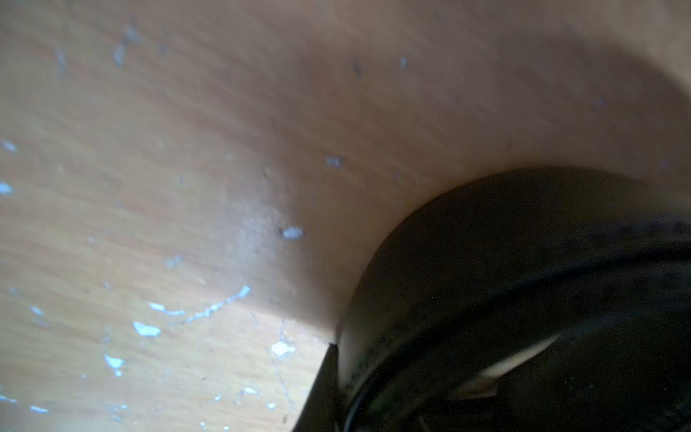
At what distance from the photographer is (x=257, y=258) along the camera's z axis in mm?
79

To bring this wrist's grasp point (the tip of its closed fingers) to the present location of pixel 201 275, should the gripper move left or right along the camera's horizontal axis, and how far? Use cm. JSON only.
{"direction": "left", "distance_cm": 4.9}

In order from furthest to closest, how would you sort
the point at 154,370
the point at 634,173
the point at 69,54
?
the point at 154,370 → the point at 634,173 → the point at 69,54

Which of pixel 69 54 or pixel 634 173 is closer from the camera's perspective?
pixel 69 54

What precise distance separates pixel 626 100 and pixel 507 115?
31mm

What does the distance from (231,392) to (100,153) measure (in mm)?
106

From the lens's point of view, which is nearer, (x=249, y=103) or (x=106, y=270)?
(x=249, y=103)

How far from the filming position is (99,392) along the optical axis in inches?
4.26

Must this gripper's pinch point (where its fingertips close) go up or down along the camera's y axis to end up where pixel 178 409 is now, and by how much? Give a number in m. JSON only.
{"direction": "down", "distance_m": 0.039}

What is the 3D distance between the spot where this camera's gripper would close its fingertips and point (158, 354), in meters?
0.077

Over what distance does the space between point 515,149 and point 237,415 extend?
0.533ft

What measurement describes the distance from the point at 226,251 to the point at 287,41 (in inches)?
2.27

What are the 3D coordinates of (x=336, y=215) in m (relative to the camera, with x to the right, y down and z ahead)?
(-0.004, 0.000, 0.073)

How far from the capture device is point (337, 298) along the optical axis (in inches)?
3.49

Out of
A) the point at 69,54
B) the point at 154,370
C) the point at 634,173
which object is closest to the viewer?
the point at 69,54

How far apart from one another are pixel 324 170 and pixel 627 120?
82 mm

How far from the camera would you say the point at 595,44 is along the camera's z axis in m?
0.056

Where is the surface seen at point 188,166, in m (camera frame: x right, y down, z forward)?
(-0.042, -0.012, 0.064)

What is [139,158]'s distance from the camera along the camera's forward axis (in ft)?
0.204

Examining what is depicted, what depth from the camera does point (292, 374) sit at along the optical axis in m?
0.109

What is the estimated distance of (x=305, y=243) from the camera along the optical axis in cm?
7.7

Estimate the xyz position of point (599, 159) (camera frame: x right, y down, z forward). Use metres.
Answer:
(0.072, -0.015, 0.069)

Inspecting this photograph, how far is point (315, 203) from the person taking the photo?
71 mm

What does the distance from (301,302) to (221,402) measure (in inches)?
3.00

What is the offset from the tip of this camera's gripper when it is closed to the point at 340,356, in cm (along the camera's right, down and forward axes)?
(-0.3, -0.9, -1.9)

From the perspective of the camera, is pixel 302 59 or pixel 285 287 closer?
pixel 302 59

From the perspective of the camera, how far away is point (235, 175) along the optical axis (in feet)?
0.216
